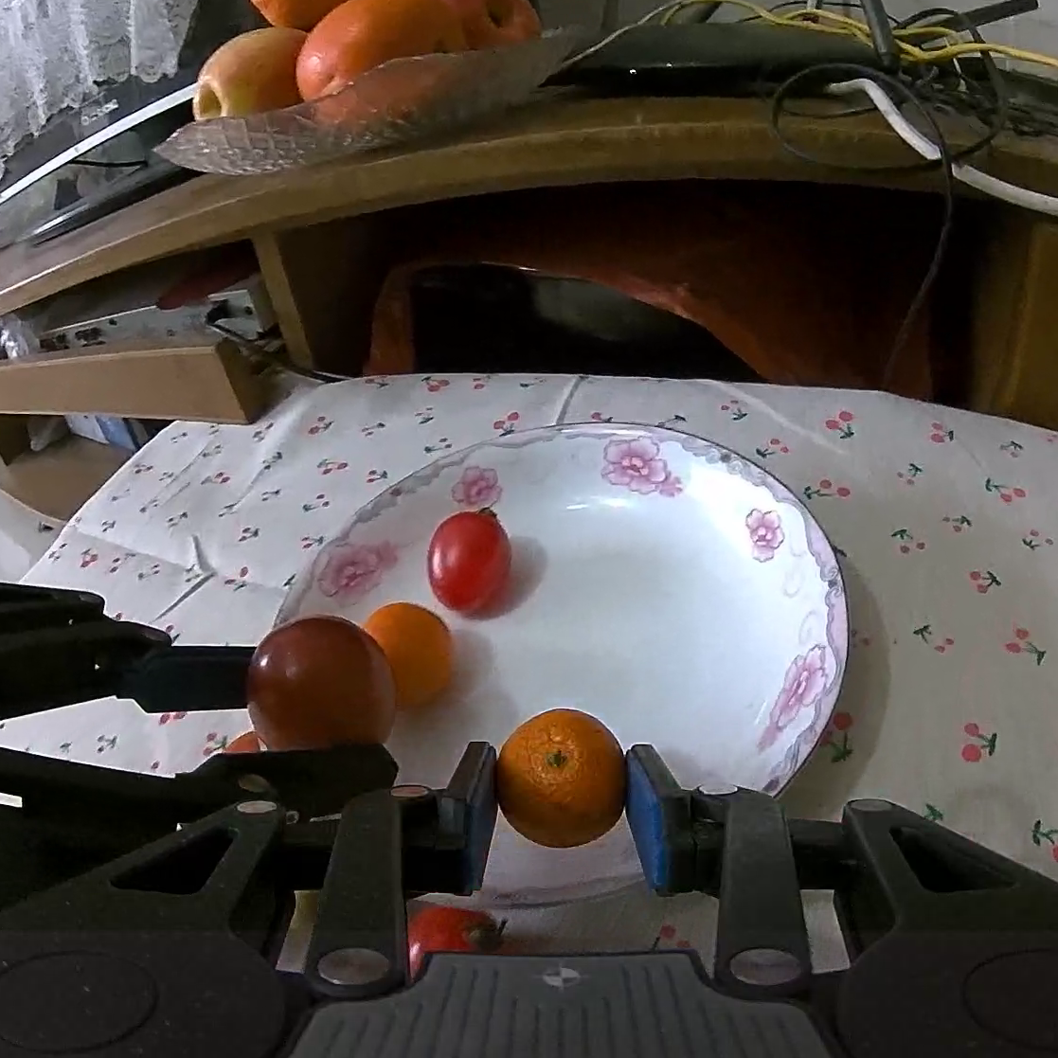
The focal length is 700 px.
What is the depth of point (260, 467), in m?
0.360
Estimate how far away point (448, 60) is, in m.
0.241
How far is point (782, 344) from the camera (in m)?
0.356
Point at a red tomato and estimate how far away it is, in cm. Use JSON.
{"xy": [470, 561], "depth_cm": 23.8}
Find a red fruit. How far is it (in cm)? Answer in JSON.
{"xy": [452, 935], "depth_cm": 15.5}
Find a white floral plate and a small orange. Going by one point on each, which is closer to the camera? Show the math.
White floral plate: at (654, 606), depth ≈ 23.7 cm
Small orange: at (413, 650), depth ≈ 21.4 cm
Depths: 21.4 < 23.7
Answer: small orange
